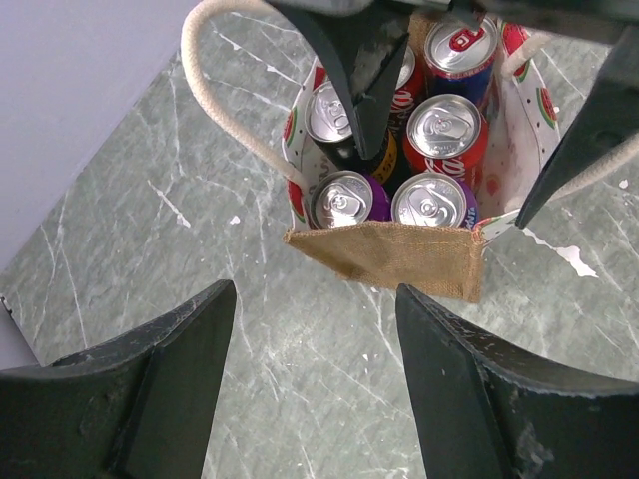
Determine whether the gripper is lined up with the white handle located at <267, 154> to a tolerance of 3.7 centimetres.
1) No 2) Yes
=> 1)
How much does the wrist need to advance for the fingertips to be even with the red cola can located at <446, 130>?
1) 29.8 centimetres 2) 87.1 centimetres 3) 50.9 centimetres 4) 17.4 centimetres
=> 4)
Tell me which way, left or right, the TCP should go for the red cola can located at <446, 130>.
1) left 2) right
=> 2)
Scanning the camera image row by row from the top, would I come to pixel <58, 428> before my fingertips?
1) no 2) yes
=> 1)
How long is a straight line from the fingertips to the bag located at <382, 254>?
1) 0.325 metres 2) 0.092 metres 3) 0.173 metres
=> 3)
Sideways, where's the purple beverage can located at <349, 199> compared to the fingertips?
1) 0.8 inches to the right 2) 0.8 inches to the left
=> 1)
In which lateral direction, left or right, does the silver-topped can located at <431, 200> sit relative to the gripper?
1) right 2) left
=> 1)
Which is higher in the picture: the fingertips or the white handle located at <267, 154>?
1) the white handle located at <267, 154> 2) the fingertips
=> 1)
